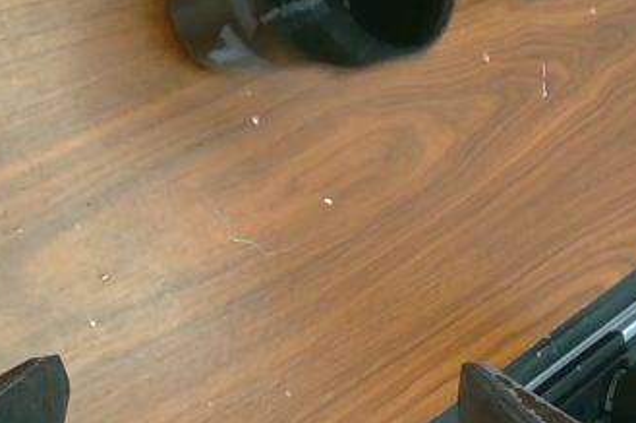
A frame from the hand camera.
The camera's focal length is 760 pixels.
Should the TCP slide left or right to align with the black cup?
right
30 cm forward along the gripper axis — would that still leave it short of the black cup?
no
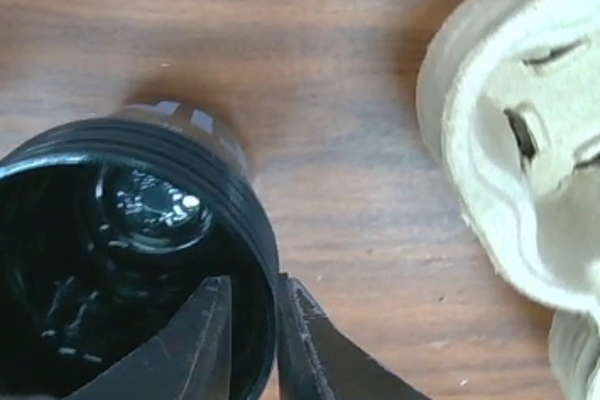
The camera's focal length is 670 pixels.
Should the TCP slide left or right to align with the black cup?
left
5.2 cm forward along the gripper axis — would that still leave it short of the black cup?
no
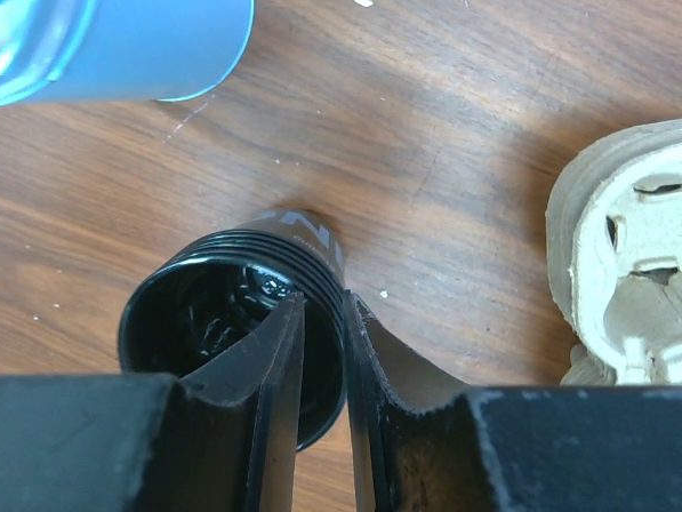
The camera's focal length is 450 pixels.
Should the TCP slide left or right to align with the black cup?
left
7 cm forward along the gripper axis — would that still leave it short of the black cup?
no
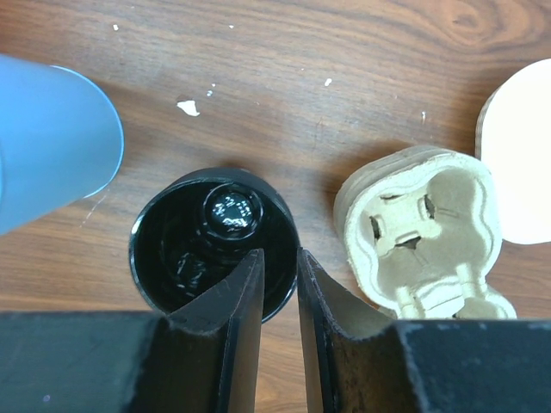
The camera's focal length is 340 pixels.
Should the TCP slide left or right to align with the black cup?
left
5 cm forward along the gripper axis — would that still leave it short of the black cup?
yes
